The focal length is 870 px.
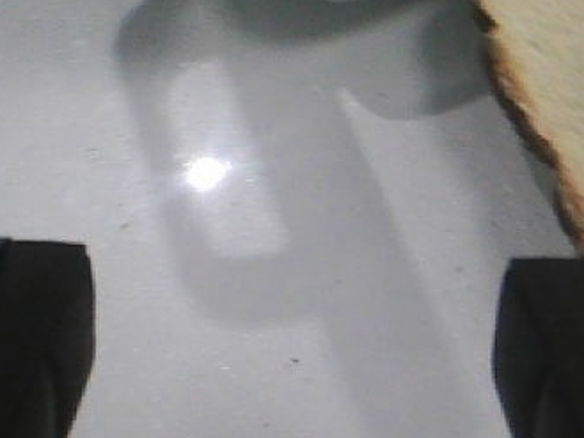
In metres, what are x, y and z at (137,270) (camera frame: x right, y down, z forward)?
(-0.057, 0.019, 0.328)

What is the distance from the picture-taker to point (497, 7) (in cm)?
29.3

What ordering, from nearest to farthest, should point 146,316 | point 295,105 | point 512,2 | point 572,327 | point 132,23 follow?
point 572,327, point 512,2, point 146,316, point 295,105, point 132,23

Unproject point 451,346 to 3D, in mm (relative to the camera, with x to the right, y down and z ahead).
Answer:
(53, 42, 294)

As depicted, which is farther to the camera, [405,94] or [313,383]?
[405,94]

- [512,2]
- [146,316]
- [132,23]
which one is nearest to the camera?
[512,2]

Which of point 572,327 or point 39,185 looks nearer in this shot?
point 572,327

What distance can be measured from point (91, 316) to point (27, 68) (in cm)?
29.2

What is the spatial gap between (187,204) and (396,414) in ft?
0.36

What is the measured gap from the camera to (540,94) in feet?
0.91

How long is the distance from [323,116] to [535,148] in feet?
0.30

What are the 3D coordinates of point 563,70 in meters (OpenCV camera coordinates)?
(0.089, -0.049, 0.281)

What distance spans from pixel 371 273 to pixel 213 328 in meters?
0.06

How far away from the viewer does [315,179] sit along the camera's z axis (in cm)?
32.8

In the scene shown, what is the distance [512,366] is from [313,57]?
26.1 cm

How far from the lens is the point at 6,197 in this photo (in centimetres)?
35.2

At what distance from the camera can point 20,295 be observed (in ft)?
0.33

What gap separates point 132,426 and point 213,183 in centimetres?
9.1

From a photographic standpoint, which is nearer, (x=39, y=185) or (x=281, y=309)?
(x=281, y=309)

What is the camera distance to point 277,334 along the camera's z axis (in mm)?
307

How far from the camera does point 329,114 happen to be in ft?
1.11

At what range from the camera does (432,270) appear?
1.001 ft

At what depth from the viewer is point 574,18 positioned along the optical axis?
0.947 feet
